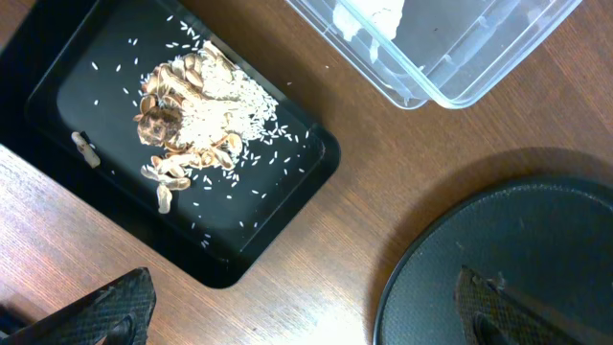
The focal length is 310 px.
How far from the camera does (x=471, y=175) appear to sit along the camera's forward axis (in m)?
0.339

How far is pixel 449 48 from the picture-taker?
1.006ft

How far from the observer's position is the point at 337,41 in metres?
0.297

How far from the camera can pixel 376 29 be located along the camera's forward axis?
206 mm

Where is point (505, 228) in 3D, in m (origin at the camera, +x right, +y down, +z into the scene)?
(0.224, 0.064, 0.351)

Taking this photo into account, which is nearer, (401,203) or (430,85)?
(430,85)

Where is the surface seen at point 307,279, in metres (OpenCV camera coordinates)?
(0.000, 0.120, 0.349)

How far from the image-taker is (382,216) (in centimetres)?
34.1

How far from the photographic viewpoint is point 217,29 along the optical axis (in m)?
0.292

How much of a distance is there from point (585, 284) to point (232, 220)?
1.407 feet

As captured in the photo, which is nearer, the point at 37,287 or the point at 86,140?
the point at 86,140

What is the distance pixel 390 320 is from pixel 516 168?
22.4 centimetres

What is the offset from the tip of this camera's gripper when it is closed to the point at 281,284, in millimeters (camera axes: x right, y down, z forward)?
(-29, 91, 253)

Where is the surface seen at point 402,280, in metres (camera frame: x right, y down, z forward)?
(0.108, 0.123, 0.353)

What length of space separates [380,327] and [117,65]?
39.1 cm

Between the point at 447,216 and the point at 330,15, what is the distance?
237mm

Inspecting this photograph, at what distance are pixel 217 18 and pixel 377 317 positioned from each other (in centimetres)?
35.8

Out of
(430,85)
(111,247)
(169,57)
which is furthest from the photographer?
(111,247)

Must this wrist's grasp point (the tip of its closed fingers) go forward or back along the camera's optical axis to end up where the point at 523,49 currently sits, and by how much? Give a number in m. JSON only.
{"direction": "forward", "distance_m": 0.113}

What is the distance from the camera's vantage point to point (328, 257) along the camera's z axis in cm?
34.5

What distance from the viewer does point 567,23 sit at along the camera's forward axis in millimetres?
317

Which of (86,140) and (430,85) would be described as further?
(86,140)

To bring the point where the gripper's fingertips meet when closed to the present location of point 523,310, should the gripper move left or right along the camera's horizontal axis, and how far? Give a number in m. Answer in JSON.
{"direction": "right", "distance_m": 0.048}

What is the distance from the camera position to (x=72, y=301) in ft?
1.099

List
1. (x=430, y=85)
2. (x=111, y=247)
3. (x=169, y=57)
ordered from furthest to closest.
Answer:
1. (x=111, y=247)
2. (x=169, y=57)
3. (x=430, y=85)

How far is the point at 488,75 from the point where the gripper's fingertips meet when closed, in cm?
20.1

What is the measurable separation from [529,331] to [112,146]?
34.2 cm
